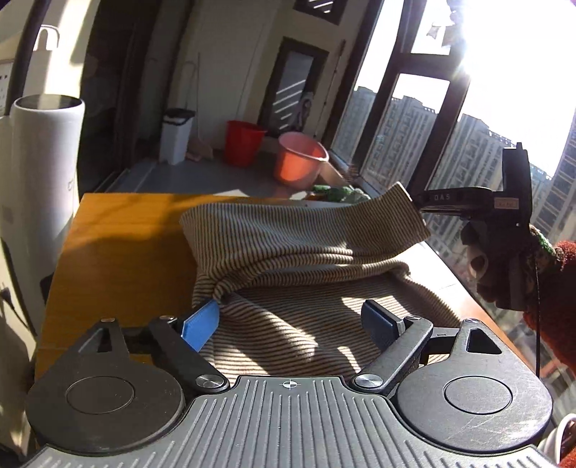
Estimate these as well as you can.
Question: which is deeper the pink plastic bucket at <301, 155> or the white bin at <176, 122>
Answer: the pink plastic bucket

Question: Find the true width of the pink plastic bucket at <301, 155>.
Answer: 0.34 metres

